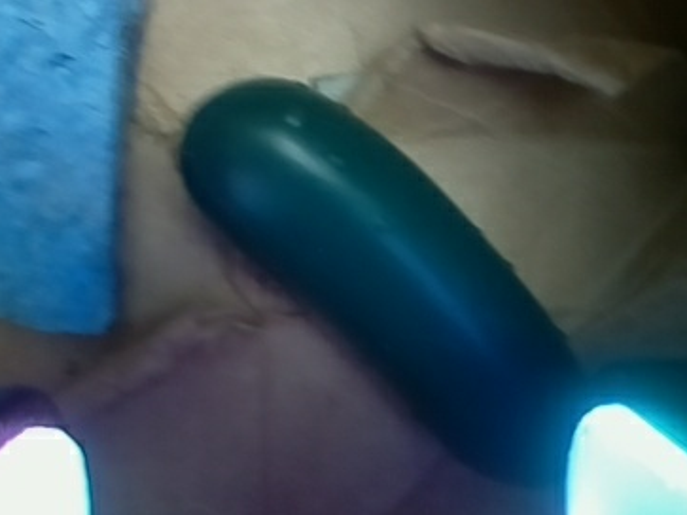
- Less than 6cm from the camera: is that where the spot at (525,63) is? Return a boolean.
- false
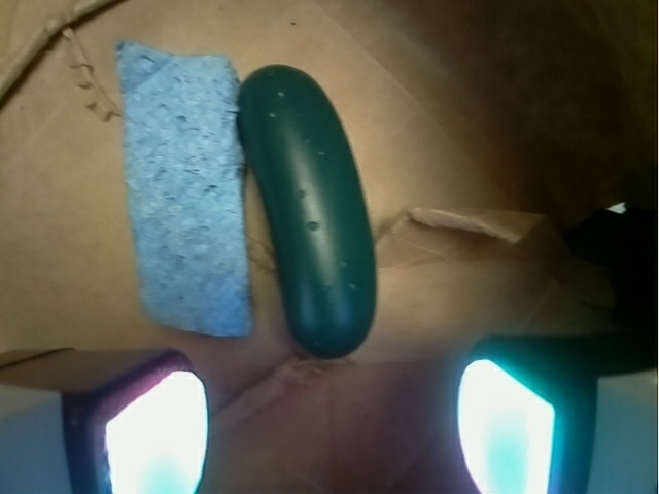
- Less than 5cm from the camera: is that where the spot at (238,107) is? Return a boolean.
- false
